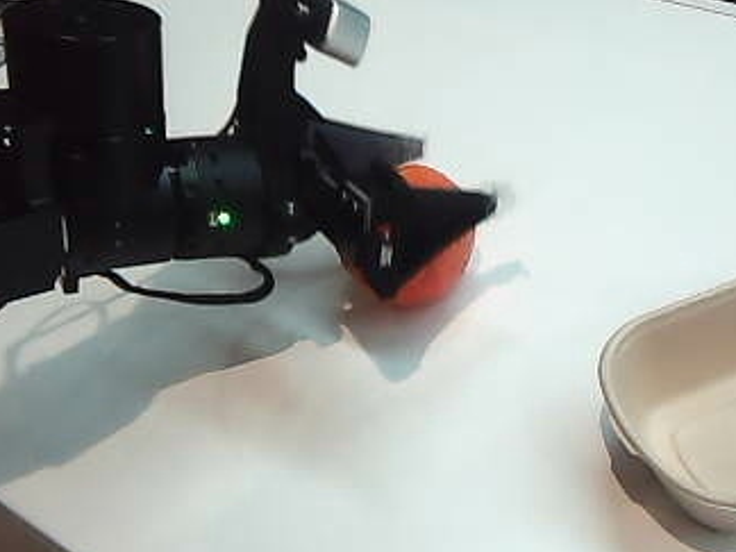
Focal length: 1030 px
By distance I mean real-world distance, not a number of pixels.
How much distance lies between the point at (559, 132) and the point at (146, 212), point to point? Best guess: 30 cm.
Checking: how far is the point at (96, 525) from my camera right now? Looks like 51 cm.
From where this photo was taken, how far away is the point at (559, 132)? The point at (559, 132) sits about 66 cm away.
